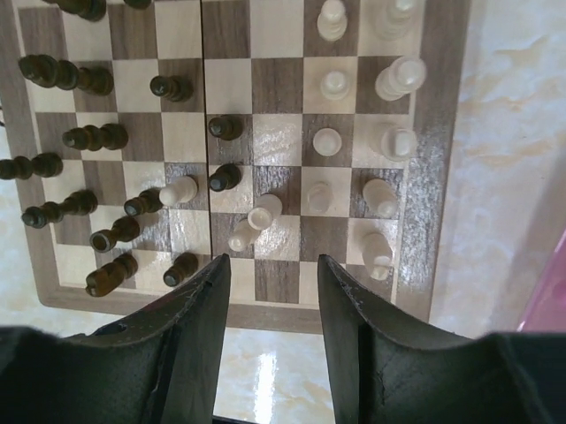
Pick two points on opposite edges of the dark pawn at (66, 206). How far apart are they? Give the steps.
Physical span ≈ 4.7 cm
Edge pixels: (22, 220), (96, 198)
Apparent span = √((96 − 22)² + (220 − 198)²) = 77 px
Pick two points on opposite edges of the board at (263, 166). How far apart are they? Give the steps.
Physical span ≈ 24.5 cm
Edge pixels: (65, 166), (447, 166)
Apparent span = 447 − 65 = 382 px
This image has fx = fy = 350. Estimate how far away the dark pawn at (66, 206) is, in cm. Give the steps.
Distance = focal length × physical span ÷ apparent span = 350 × 4.7 ÷ 77 = 21.4 cm
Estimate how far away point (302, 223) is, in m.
0.22
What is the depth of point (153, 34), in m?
0.20
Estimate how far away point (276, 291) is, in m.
0.23
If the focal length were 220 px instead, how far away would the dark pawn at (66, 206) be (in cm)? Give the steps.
Distance = focal length × physical span ÷ apparent span = 220 × 4.7 ÷ 77 = 13.4 cm
